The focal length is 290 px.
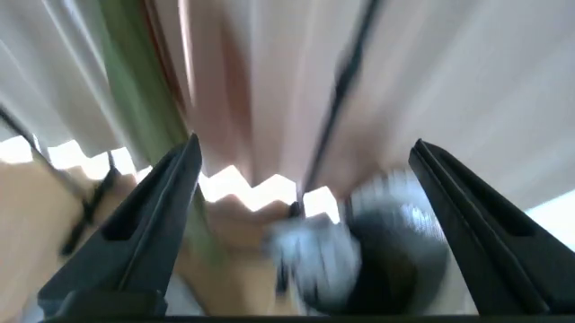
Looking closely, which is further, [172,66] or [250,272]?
[250,272]

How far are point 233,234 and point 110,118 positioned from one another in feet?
1.825

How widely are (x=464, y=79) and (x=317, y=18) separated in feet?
1.313

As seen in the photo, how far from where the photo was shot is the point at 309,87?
74.5cm

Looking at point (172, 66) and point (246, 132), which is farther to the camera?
point (246, 132)

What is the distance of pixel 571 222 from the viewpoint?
897 millimetres

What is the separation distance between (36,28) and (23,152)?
0.732 m

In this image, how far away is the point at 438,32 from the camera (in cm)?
59.6

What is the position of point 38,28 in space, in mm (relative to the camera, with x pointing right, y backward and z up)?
(-537, -617, 293)

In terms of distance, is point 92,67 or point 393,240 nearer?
point 92,67

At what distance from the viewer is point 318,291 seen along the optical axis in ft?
2.051

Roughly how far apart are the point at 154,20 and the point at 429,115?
74.3cm

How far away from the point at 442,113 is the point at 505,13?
0.991 ft

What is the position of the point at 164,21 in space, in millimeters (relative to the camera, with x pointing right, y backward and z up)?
(-257, -611, 300)

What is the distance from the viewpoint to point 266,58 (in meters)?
0.689

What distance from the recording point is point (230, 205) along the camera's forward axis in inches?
43.60

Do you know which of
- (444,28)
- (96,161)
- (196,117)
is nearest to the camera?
(444,28)

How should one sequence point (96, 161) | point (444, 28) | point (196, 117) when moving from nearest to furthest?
point (444, 28), point (196, 117), point (96, 161)

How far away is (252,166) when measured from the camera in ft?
3.664

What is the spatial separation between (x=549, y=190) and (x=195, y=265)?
3.846 ft

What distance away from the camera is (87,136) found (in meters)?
1.056

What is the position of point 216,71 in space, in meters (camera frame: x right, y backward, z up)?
(-0.175, -0.725, 0.230)

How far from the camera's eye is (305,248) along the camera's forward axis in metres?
0.628
